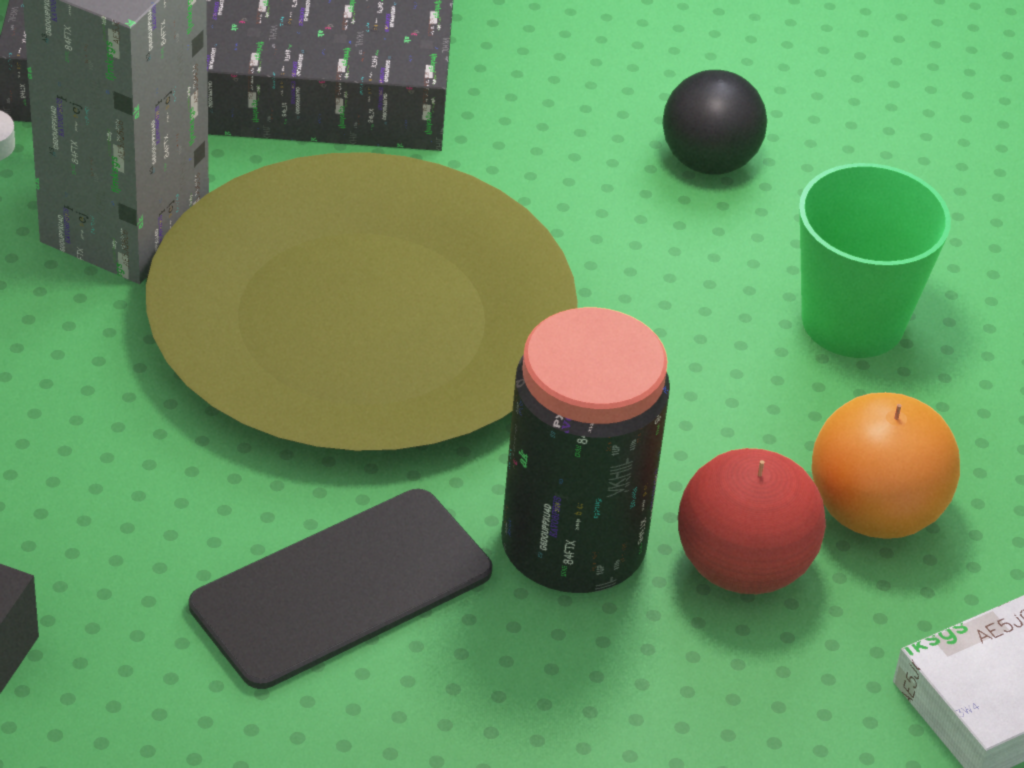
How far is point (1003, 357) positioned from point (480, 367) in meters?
0.320

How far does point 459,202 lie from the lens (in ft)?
5.922

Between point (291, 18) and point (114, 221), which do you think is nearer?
point (114, 221)

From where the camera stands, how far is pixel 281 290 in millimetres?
1757

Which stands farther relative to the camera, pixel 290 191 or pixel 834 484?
pixel 290 191

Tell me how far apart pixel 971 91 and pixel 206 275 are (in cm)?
54.3

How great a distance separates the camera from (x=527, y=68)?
1.928 m

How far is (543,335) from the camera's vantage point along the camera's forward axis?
1534 millimetres

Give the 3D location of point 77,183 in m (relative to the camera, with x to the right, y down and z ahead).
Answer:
(-0.258, -0.119, 1.726)

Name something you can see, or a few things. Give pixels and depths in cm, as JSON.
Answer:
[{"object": "cup", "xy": [867, 228], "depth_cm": 176.8}, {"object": "plate", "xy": [355, 299], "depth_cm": 175.6}]

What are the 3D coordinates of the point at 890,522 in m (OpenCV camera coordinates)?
(0.210, 0.077, 1.611)

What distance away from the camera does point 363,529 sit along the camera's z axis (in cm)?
162.0

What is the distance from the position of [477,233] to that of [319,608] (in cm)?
31.5

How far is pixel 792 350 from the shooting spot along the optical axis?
175.5cm

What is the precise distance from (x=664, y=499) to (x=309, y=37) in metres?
0.407

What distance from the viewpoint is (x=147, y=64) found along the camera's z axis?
1655mm

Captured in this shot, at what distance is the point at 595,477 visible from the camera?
5.031ft

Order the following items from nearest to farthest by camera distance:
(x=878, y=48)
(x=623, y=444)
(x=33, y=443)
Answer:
(x=623, y=444) < (x=33, y=443) < (x=878, y=48)
